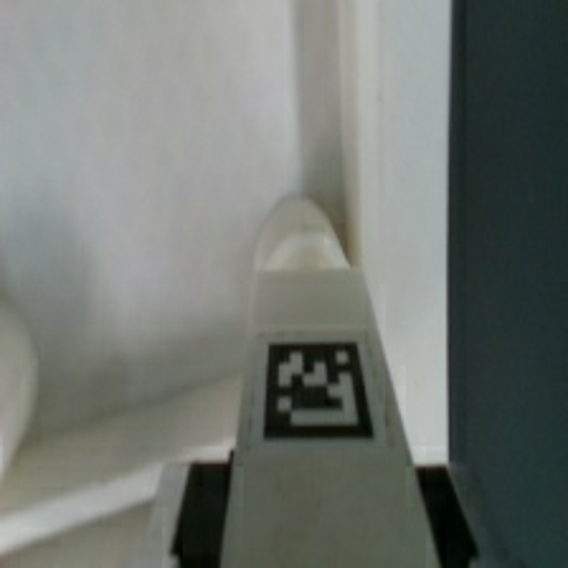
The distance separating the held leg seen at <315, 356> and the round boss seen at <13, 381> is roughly 0.119 m.
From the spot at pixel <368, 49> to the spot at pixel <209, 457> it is 0.092 m.
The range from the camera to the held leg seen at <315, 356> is 0.084 m.
